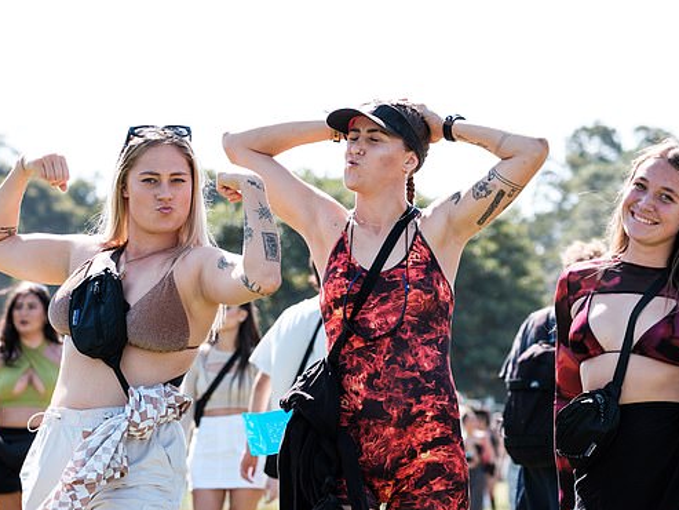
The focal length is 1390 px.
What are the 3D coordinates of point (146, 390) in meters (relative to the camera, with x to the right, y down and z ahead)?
(-0.77, 0.54, 5.55)

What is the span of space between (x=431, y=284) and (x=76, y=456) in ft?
5.08

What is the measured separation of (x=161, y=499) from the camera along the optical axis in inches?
218

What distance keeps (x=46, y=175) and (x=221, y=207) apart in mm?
48456

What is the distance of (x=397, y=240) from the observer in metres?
5.63

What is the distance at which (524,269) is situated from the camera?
5973 centimetres

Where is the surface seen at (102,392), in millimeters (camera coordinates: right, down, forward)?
(-952, 551, 5613)

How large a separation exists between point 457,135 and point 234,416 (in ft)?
17.9

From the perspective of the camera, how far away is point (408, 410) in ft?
17.7

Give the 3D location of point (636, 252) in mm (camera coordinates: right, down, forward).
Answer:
(1266, -9, 5925)

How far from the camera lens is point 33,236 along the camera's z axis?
618cm

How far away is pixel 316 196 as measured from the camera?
6.00m

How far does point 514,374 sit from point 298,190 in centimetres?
304

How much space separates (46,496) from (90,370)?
1.74 feet

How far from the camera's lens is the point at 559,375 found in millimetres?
5949

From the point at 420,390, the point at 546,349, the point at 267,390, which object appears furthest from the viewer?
the point at 267,390

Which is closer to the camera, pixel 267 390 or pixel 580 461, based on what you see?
pixel 580 461

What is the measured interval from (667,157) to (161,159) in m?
2.13

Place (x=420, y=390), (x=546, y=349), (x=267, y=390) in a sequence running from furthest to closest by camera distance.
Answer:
(x=267, y=390) > (x=546, y=349) > (x=420, y=390)

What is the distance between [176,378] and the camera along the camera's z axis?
225 inches

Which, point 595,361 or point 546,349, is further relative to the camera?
point 546,349

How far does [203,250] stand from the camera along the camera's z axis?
5776 mm
